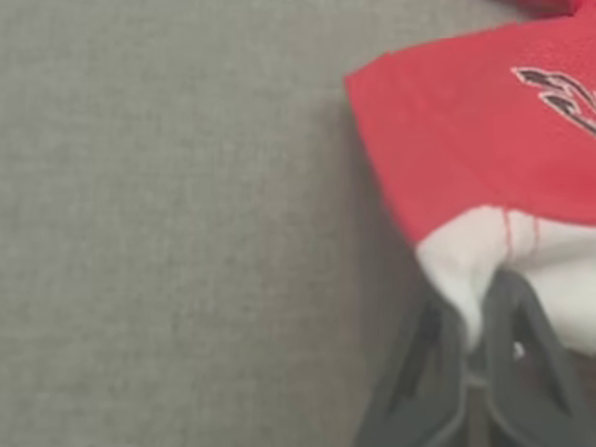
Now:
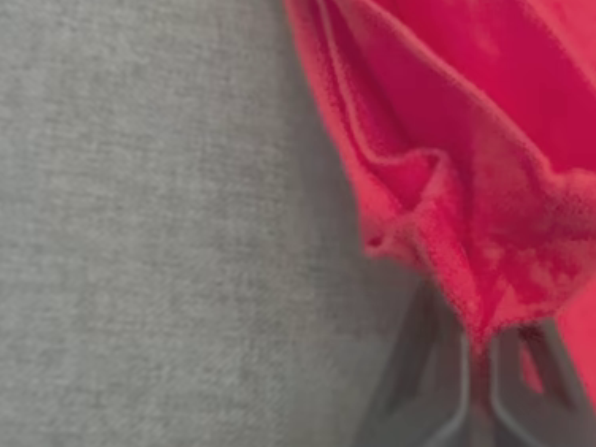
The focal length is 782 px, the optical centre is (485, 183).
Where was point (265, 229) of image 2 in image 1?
out of view
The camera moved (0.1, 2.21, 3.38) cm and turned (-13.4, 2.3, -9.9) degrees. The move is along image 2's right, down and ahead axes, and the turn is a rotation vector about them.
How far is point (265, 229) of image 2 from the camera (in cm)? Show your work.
Match in image 1: out of view, so can't triangulate
Estimated depth ≈ 12.4 cm
